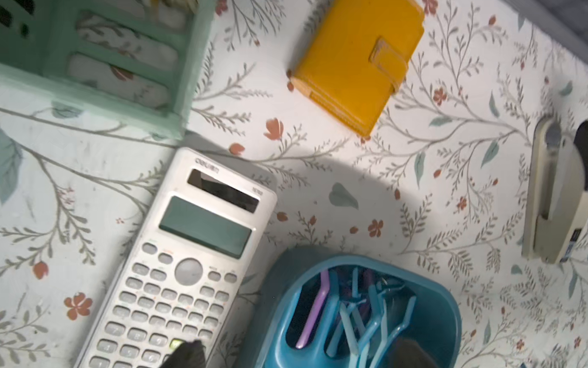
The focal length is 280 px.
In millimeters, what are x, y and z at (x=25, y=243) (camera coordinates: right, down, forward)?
(-165, 34, 173)

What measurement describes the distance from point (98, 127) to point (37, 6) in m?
0.06

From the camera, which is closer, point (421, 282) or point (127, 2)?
point (127, 2)

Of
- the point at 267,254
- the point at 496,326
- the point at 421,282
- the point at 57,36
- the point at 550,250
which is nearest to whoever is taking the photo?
the point at 57,36

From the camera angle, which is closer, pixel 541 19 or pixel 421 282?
pixel 421 282

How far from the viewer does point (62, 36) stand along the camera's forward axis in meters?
0.17

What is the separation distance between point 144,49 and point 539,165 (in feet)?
1.31

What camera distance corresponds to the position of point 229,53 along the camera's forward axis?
20.5cm

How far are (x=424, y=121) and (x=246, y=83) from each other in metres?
0.17

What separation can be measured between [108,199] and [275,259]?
125mm

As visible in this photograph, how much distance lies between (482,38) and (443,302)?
0.780ft

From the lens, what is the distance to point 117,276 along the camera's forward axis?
0.18m

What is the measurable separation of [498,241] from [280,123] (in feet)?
0.92

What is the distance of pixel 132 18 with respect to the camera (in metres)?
0.18

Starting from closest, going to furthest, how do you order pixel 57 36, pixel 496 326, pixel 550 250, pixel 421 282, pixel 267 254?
pixel 57 36 < pixel 421 282 < pixel 267 254 < pixel 550 250 < pixel 496 326

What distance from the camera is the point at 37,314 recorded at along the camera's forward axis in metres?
0.18

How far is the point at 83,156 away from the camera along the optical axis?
0.590 feet

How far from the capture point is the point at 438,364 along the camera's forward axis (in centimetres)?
23.0

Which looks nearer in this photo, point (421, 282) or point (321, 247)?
point (421, 282)

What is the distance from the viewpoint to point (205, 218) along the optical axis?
195 millimetres

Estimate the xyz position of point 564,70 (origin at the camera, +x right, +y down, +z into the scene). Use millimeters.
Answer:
(307, -120, 329)

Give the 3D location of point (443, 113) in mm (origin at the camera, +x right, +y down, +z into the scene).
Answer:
(142, -63, 275)

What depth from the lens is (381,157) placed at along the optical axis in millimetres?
256
